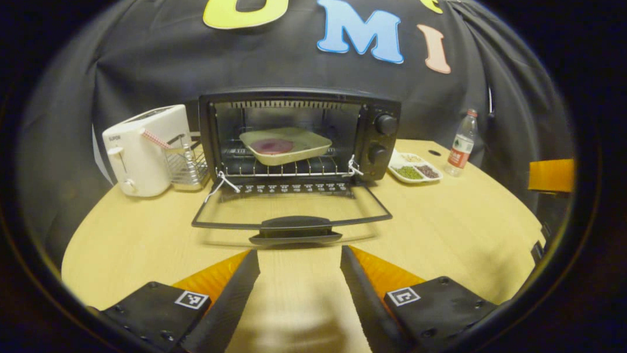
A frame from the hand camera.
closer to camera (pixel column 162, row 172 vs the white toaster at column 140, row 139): The white toaster at column 140, row 139
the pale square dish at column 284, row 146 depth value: 36.3 cm
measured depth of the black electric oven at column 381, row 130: 32.0 cm
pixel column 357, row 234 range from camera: 28.5 cm
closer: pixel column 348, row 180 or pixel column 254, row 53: Pixel column 348, row 180
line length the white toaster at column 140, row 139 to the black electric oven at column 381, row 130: 45.5 cm
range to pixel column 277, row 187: 36.7 cm
